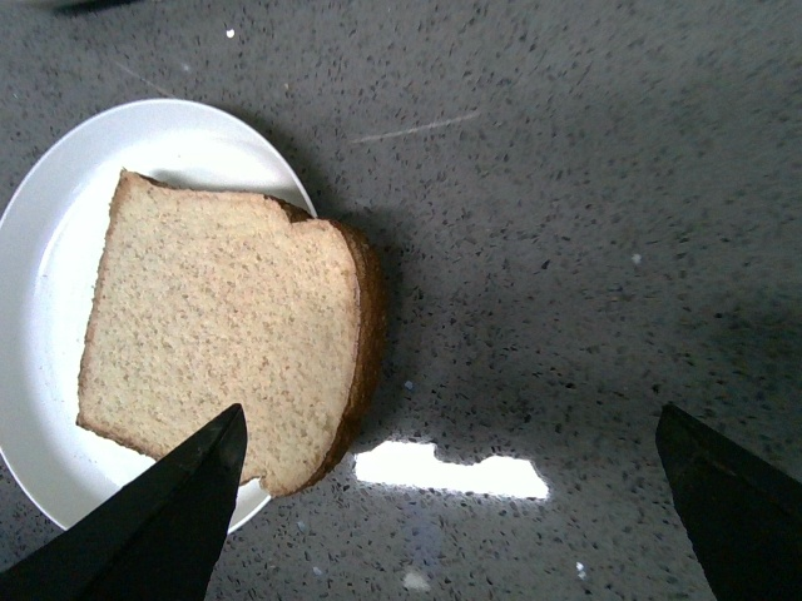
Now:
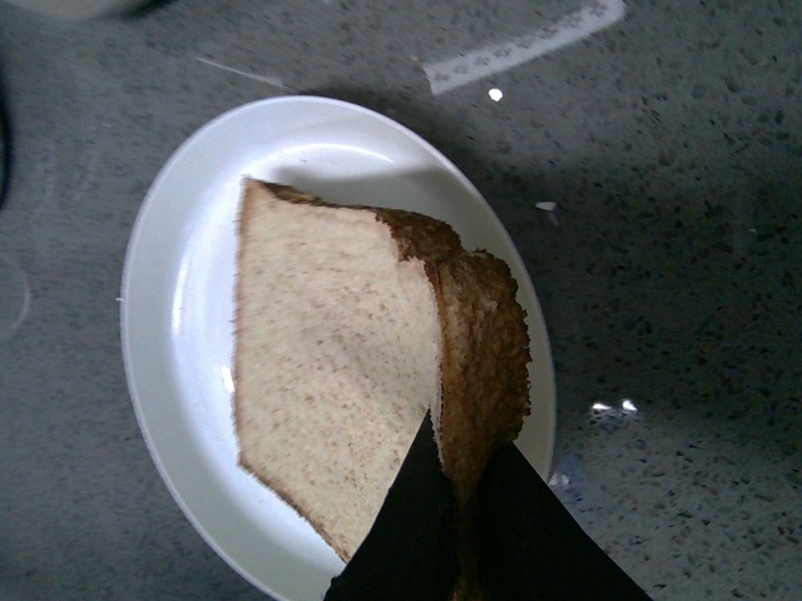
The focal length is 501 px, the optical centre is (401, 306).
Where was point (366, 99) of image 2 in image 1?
[246, 111]
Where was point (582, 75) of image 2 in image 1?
[395, 115]
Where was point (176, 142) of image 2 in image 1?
[80, 119]
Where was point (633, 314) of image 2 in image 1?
[411, 286]
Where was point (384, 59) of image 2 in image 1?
[264, 83]
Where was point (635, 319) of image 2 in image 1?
[412, 290]
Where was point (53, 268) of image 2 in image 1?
out of view
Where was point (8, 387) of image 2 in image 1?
out of view
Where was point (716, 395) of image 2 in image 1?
[459, 348]
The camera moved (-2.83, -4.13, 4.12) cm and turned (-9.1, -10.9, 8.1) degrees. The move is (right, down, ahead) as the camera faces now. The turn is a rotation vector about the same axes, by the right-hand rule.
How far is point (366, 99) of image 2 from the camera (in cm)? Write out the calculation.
In image 1: (246, 111)
Lens distortion: small
With the camera's turn undone = (246, 111) rotated by (9.1, 10.9, -8.1) degrees = (306, 43)
Shift in x = 306 - 366 = -60 px
Pixels from centre = 306 - 401 = -95 px
Depth = (focal length * move right - pixels from centre * move ahead) / shift = (501 * (-2.83) - (-95) * 4.12) / (-60) = (-1417.83 - (-391.4)) / (-60) = -1026.43 / (-60) = 17.1 cm
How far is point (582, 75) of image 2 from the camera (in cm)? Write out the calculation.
In image 1: (395, 115)
Lens distortion: small
With the camera's turn undone = (395, 115) rotated by (9.1, 10.9, -8.1) degrees = (459, 10)
Shift in x = 459 - 582 = -123 px
Pixels from centre = 459 - 401 = 58 px
Depth = (focal length * move right - pixels from centre * move ahead) / shift = (501 * (-2.83) - 58 * 4.12) / (-123) = (-1417.83 - 238.96) / (-123) = -1656.79 / (-123) = 13.5 cm
